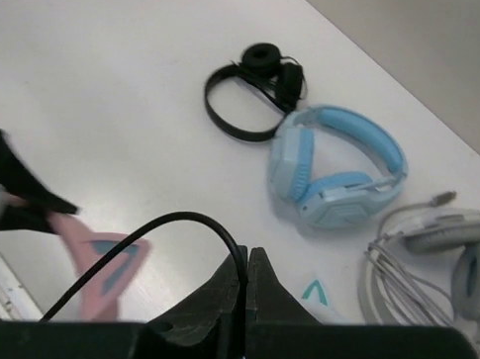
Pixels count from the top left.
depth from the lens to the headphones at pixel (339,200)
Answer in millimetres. 502
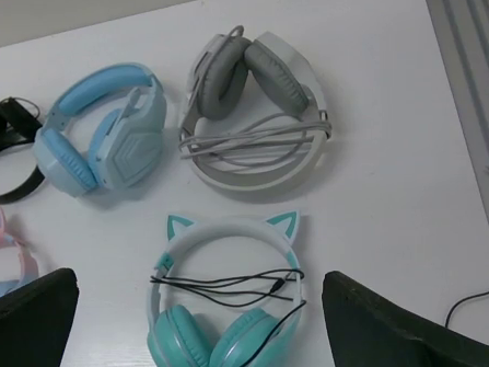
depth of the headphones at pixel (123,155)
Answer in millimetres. 546
